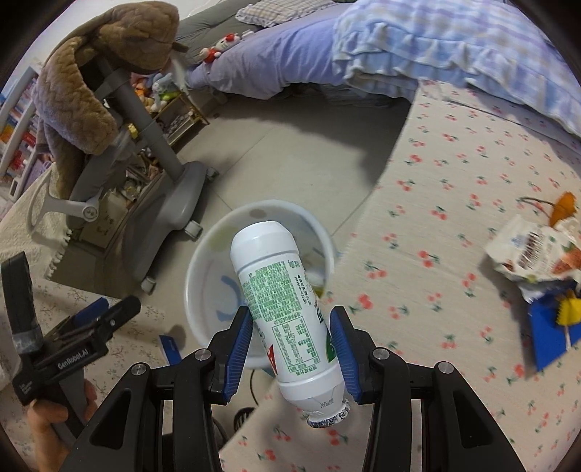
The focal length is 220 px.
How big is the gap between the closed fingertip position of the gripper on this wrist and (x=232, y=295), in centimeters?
22.4

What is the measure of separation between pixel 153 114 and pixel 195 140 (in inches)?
14.49

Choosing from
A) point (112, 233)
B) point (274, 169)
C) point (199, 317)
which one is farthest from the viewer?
point (112, 233)

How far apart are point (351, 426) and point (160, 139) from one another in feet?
3.137

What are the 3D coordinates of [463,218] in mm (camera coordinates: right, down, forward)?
(149, -33, 151)

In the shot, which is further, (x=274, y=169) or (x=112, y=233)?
(x=112, y=233)

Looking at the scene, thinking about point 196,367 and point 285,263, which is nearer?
point 196,367

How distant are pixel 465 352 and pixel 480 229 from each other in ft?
0.335

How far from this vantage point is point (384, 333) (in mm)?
148

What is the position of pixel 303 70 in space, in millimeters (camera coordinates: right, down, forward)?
(31, -556, 500)

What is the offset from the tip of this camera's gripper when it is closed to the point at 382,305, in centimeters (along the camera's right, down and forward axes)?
(6.7, 0.1, 2.8)

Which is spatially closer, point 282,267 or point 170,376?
point 170,376

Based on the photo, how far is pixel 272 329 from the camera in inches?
3.97

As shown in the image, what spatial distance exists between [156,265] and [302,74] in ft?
3.039

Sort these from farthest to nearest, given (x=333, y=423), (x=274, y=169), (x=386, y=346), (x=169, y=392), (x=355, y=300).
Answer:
(x=274, y=169) → (x=355, y=300) → (x=386, y=346) → (x=333, y=423) → (x=169, y=392)

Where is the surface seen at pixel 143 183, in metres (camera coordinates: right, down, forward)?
(-1.025, -0.500, 1.234)

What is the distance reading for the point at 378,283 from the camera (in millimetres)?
165

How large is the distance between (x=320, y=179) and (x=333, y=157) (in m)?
0.101

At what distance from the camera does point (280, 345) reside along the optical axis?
0.099 m

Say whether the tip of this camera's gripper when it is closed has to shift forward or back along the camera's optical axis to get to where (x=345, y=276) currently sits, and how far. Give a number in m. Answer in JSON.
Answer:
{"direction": "forward", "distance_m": 0.049}

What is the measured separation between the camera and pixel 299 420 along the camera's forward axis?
14.3 cm

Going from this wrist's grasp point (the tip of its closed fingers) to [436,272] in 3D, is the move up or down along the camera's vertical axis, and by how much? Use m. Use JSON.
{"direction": "up", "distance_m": 0.023}

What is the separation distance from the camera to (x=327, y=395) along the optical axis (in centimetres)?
9.3

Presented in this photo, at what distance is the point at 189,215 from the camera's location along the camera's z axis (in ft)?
2.457

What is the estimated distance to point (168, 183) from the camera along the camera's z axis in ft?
2.900

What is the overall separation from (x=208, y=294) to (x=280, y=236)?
0.207m

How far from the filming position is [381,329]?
0.493 feet
